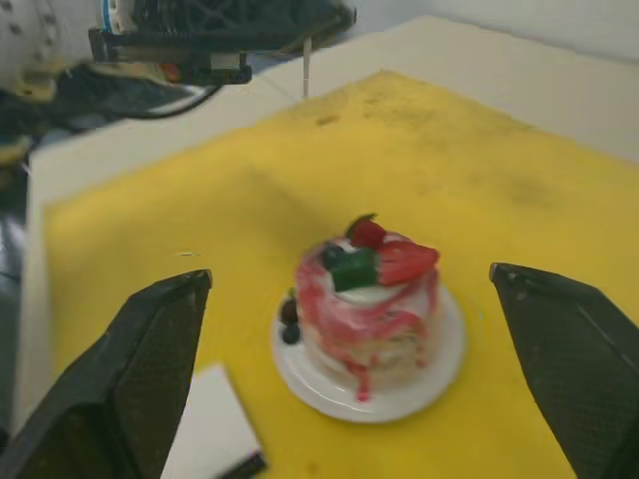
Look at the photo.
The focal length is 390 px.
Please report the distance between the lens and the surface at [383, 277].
19.5cm
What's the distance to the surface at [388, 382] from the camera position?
21.7cm
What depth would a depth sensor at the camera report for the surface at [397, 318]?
19.5cm
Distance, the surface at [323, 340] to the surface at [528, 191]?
25.2cm
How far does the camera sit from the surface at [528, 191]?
35.3cm
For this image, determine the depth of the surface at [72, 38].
23.1cm
